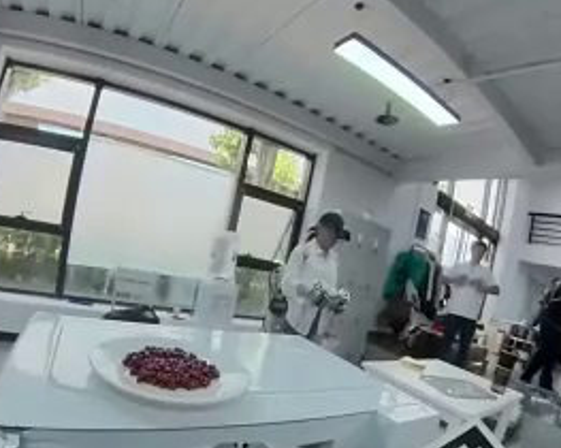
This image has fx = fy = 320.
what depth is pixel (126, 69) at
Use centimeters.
Approximately 282.9 centimeters.

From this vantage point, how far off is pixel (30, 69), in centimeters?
Approximately 255.2 centimeters.

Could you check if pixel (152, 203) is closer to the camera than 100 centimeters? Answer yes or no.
No.

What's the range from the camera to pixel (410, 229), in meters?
Approximately 5.006 meters.

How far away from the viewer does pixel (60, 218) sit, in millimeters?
Approximately 2738 millimeters.

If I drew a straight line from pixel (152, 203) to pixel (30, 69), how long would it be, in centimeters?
Approximately 185.1 centimeters.

